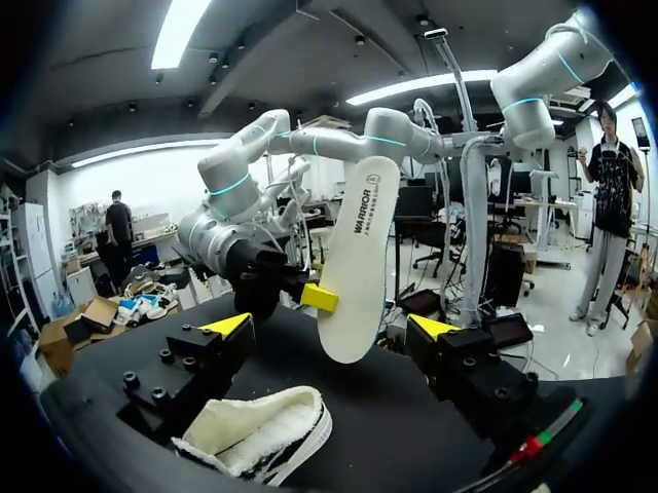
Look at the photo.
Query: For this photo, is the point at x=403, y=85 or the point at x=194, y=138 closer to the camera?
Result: the point at x=403, y=85
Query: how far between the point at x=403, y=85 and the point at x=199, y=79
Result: 3.29 m
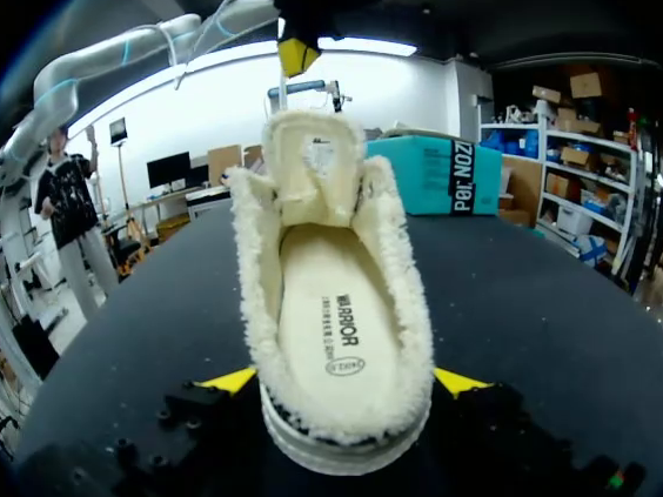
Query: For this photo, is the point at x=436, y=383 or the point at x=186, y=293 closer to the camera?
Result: the point at x=436, y=383
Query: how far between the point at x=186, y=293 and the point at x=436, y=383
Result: 0.23 m
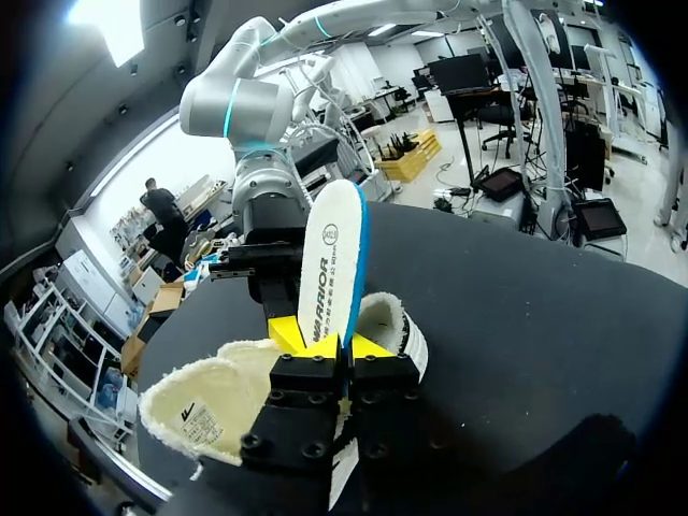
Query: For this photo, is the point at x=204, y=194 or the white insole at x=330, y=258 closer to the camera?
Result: the white insole at x=330, y=258
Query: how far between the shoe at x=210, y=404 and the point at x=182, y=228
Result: 3.40 m
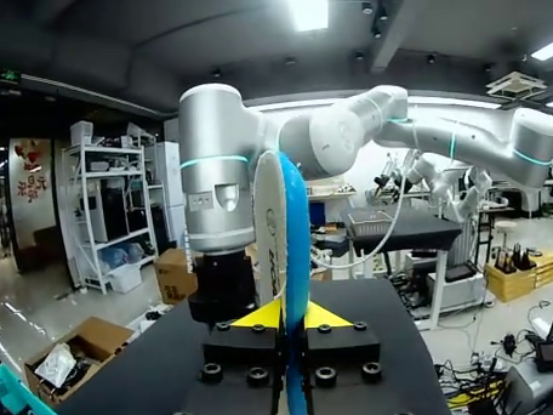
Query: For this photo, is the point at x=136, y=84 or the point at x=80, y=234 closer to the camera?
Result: the point at x=80, y=234
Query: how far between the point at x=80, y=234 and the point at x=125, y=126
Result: 2.24 m
